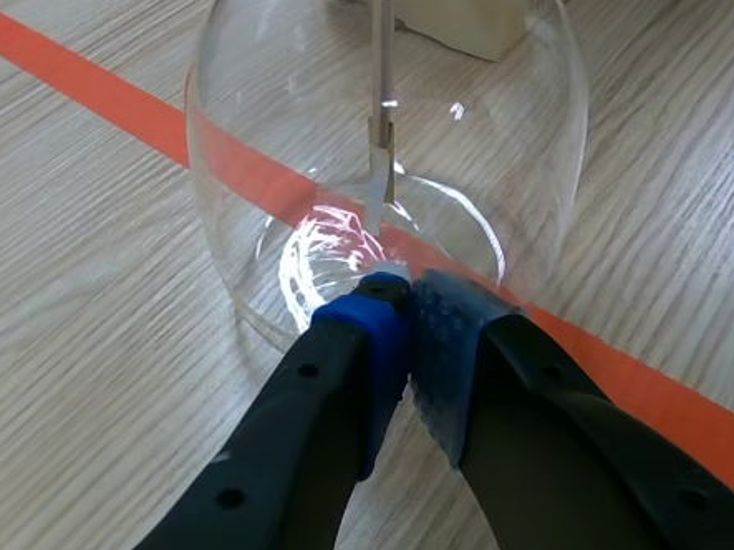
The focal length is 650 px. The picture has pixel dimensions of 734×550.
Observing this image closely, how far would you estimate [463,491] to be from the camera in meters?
0.16

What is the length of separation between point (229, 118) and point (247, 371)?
73 millimetres

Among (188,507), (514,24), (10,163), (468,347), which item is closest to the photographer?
(188,507)

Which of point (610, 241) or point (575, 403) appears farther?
point (610, 241)

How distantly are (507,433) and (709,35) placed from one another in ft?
0.78

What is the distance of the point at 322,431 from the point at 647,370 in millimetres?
123

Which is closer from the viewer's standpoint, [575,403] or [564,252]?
[575,403]

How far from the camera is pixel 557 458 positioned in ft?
0.27

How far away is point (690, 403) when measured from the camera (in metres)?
0.17

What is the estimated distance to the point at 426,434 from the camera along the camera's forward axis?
16.5 centimetres

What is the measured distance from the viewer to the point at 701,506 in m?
0.07

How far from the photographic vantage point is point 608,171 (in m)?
0.22

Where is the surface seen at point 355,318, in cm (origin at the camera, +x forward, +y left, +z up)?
(10.7, 0.2, -0.7)

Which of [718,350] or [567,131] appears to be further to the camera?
[718,350]

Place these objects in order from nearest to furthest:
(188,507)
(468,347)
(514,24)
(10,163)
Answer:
1. (188,507)
2. (468,347)
3. (514,24)
4. (10,163)

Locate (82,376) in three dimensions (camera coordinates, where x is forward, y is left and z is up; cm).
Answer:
(17.8, 7.9, -2.8)

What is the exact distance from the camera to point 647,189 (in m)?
0.21

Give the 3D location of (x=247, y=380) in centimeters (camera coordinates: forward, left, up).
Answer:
(17.6, 3.2, -2.8)

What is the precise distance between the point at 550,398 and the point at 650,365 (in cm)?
10.4

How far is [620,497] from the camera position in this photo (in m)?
0.07

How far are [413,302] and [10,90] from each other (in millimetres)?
219

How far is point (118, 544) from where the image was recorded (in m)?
0.15

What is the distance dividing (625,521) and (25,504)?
0.476 ft
